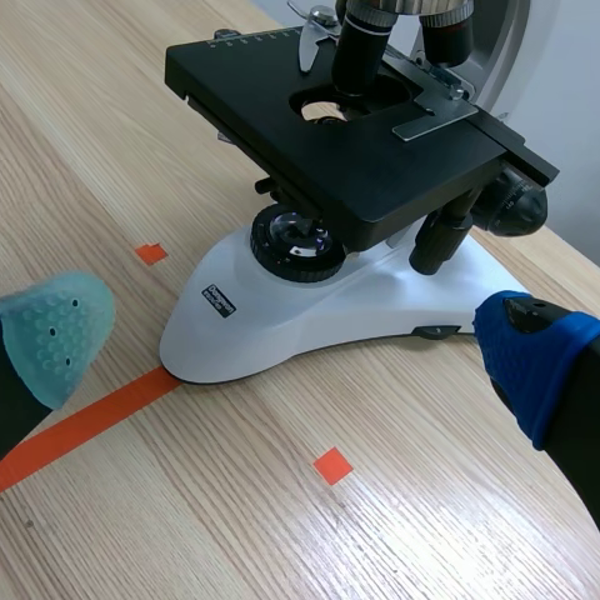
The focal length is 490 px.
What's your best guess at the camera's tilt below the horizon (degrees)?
50
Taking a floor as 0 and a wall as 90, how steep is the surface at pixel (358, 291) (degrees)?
42
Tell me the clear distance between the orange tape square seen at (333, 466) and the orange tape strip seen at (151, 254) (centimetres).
19.6
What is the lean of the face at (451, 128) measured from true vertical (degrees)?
89
